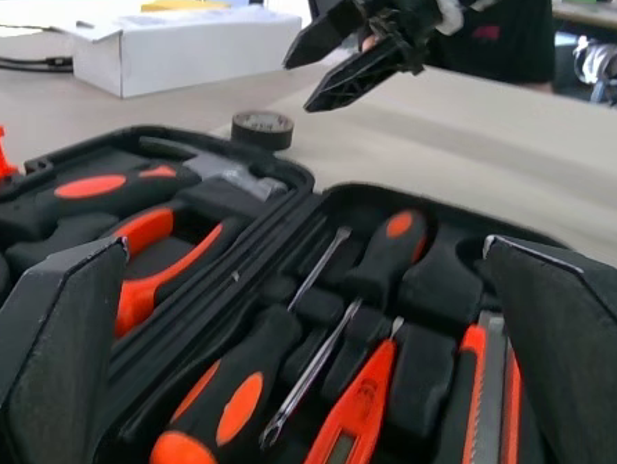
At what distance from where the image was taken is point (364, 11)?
38.0 cm

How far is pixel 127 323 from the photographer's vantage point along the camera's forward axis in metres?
0.200

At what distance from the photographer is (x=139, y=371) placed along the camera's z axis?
0.179 metres

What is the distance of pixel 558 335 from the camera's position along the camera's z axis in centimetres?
8.2

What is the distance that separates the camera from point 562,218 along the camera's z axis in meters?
0.397

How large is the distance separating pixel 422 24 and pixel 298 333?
24.7 cm

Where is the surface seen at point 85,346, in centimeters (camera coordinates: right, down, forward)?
(-3.2, 1.6, 7.6)

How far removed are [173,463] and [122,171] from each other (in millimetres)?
199

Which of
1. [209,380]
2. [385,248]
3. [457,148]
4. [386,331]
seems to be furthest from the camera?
[457,148]

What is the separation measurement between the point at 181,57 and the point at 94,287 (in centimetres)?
50.6

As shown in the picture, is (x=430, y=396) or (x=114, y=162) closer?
(x=430, y=396)

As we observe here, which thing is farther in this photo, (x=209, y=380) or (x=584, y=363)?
(x=209, y=380)

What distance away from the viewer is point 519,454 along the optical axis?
0.185m

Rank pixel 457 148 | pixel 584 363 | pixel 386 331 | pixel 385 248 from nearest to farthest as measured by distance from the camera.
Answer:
pixel 584 363, pixel 386 331, pixel 385 248, pixel 457 148

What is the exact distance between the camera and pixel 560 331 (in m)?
0.081

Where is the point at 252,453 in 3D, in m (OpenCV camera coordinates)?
(-0.018, 0.070, 0.172)

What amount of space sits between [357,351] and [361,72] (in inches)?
9.40

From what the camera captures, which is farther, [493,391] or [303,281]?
[303,281]

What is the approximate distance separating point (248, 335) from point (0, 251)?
0.128 meters

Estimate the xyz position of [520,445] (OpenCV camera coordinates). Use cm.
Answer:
(7.0, 7.1, 18.8)

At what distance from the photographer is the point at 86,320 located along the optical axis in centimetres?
7.8

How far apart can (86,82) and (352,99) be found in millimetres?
283

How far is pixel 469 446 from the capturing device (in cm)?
18.1
